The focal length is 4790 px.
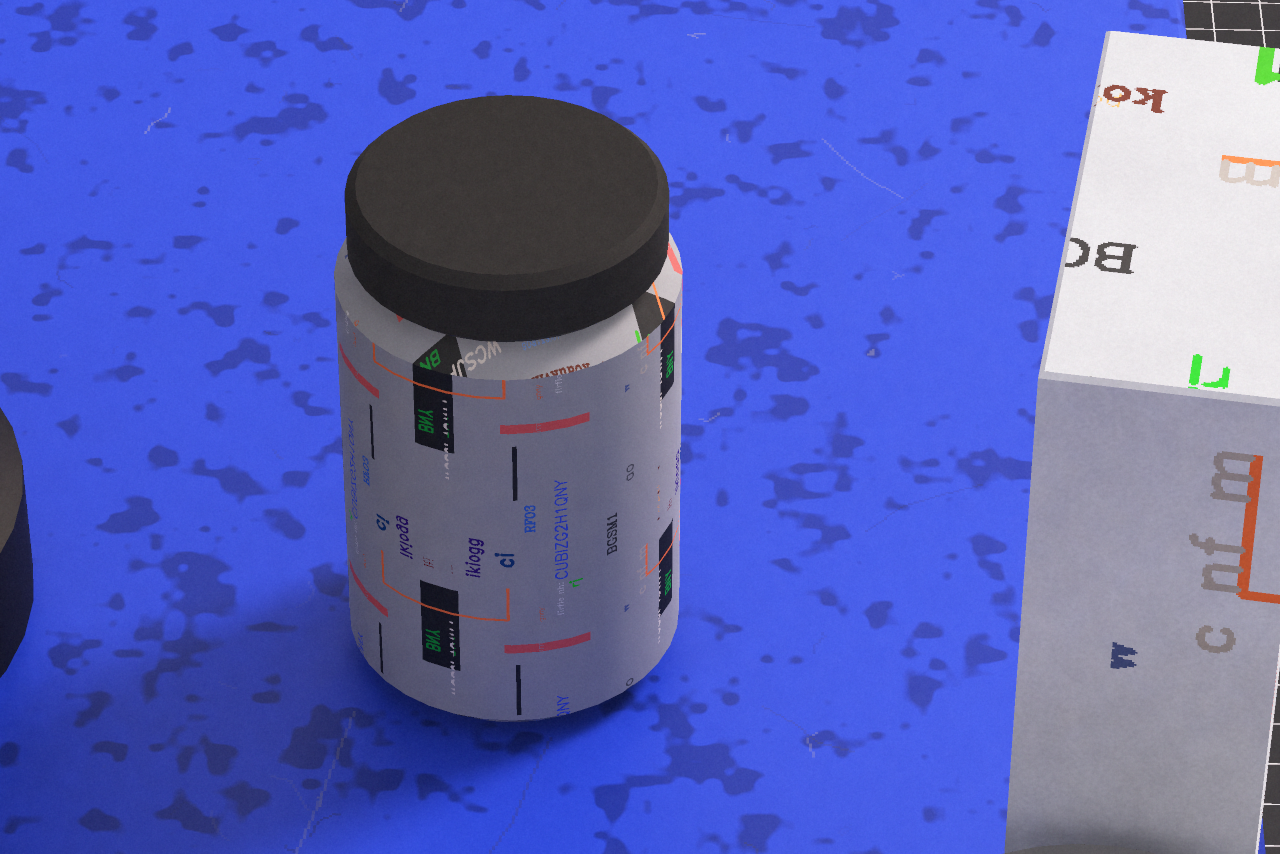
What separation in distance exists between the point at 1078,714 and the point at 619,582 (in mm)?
174

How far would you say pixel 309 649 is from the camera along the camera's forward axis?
36.35 inches

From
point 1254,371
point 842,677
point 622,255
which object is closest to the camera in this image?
point 1254,371

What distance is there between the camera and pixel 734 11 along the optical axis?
3.583ft

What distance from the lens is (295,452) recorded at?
3.181 feet

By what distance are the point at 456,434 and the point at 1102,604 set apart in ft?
0.581

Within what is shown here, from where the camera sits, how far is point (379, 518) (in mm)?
882

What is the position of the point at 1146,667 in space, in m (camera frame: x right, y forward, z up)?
(0.076, 0.720, -0.036)

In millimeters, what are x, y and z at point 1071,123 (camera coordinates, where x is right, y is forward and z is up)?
(95, 1059, 67)

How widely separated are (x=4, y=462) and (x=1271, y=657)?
0.966ft

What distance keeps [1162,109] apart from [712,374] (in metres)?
0.261

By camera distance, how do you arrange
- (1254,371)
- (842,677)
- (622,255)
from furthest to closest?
(842,677) → (622,255) → (1254,371)

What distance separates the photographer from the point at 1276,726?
1886 millimetres

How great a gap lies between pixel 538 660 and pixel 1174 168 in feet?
0.681

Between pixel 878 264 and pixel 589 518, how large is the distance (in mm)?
166

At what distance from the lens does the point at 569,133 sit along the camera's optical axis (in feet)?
2.857

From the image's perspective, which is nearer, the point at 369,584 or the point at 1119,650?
the point at 1119,650

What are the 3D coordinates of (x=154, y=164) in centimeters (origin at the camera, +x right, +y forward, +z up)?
(-10.6, 104.6, 5.7)

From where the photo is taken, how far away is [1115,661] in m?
0.721

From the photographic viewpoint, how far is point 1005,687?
91.5 centimetres

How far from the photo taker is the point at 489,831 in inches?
34.82

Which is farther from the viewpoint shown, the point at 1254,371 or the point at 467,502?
the point at 467,502
